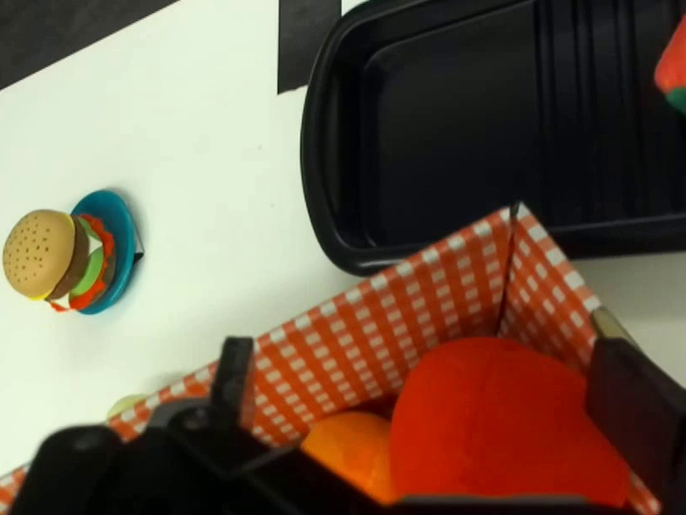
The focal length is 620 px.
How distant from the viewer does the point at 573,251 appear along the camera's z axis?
0.281m

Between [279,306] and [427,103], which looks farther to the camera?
[279,306]

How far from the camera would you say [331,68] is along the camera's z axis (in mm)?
358

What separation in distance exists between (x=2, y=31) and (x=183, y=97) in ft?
6.971

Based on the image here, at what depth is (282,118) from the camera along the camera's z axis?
0.407m

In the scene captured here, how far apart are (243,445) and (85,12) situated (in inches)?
83.27

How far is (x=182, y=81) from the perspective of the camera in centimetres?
46.3

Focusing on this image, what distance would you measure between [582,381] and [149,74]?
1.333ft

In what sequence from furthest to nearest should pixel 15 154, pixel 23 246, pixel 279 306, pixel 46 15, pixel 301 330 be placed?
pixel 46 15
pixel 15 154
pixel 23 246
pixel 279 306
pixel 301 330

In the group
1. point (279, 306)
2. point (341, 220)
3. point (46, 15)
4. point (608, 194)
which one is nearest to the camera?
point (608, 194)

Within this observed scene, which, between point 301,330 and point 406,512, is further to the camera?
point 301,330

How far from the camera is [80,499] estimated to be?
0.090 m

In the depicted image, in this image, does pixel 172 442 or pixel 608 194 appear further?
pixel 608 194

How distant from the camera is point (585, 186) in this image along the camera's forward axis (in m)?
0.302

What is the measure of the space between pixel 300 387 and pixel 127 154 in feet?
1.008

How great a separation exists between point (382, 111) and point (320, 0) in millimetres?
95

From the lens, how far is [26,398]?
50.4cm

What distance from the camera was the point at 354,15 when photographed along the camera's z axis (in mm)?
357

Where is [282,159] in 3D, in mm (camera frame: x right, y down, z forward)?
(-39, -63, 402)

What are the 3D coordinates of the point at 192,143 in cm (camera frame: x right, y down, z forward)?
(-11.0, -8.3, 44.8)

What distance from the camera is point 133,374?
0.442 metres

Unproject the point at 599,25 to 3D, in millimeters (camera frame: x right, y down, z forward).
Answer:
(121, -110, 309)
